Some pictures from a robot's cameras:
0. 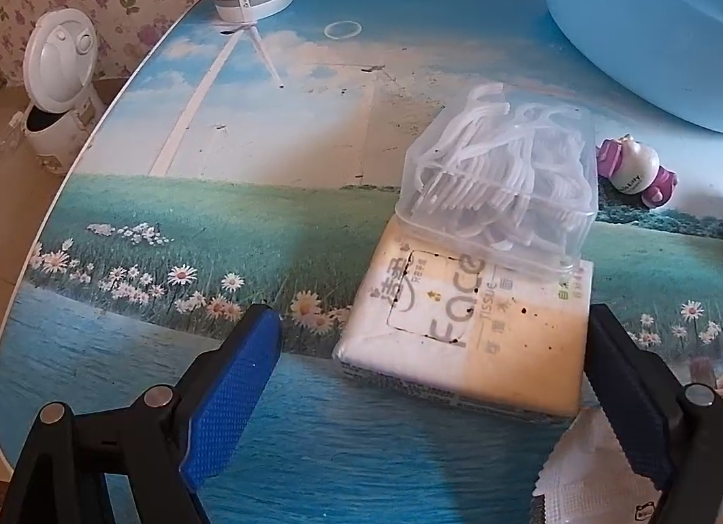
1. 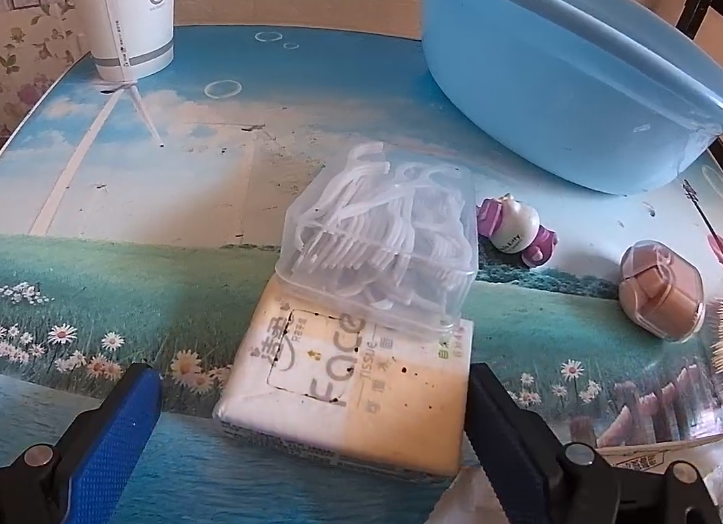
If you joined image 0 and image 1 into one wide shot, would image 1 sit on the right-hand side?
Yes.

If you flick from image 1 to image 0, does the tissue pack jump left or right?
Right.

